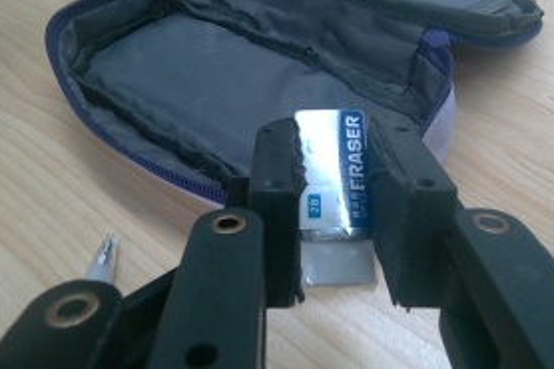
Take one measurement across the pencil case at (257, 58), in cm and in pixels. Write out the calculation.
Physical size ≈ 26.4 cm
Edge pixels: (66, 96), (536, 5)
Apparent size = √((536 − 66)² + (96 − 5)²) = 479 px
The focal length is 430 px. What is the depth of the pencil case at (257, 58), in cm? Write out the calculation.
Depth = focal length × physical size / apparent size = 430 × 26.4 / 479 = 23.7 cm
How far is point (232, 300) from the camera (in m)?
0.054
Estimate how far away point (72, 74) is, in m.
0.242
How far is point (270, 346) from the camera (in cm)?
16.7
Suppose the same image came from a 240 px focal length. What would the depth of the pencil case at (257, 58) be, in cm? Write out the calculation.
Depth = focal length × physical size / apparent size = 240 × 26.4 / 479 = 13.2 cm
